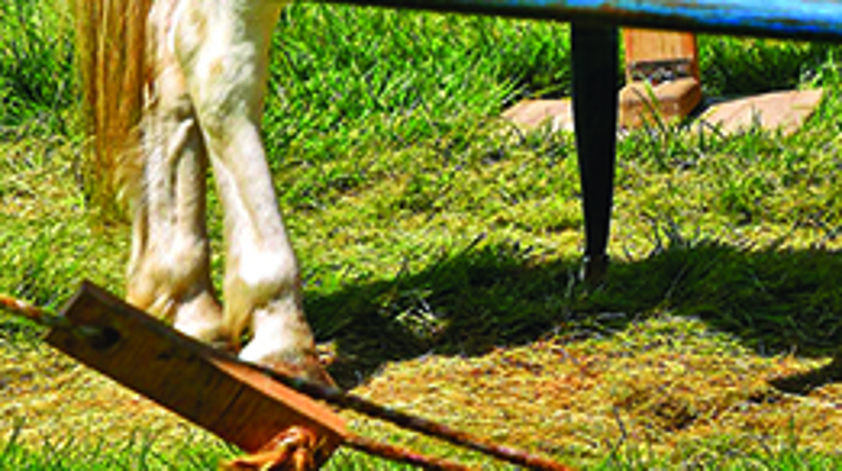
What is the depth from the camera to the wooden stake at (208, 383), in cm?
459.0
